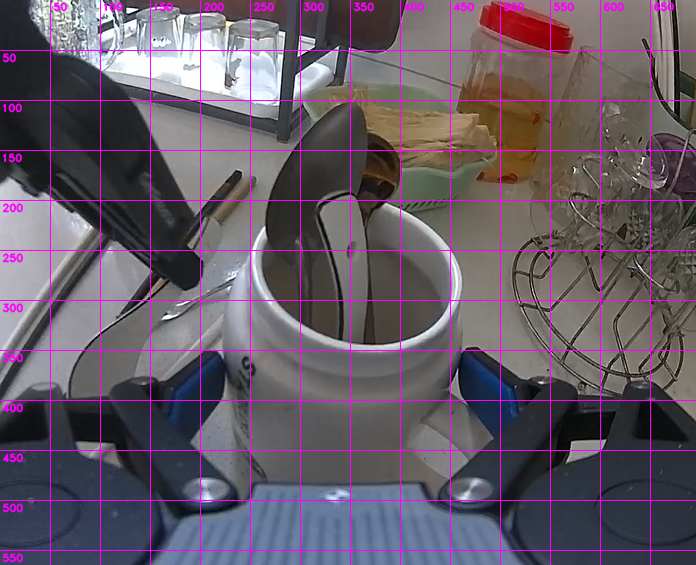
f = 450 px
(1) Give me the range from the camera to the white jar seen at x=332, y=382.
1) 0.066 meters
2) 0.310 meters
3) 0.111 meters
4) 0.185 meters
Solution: 3
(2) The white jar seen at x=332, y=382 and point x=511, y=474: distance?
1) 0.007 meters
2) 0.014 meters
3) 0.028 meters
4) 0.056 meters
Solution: 4
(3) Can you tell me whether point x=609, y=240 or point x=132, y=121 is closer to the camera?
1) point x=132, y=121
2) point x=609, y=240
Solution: 1
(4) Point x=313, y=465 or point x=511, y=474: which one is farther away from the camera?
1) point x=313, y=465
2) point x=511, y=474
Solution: 1
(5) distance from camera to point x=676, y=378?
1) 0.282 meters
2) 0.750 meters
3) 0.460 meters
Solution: 1
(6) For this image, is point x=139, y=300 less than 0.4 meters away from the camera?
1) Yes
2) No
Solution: 1
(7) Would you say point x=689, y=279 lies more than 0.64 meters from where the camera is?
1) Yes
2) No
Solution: 2
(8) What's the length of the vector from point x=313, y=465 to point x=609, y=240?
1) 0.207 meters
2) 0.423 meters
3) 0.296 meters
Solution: 3
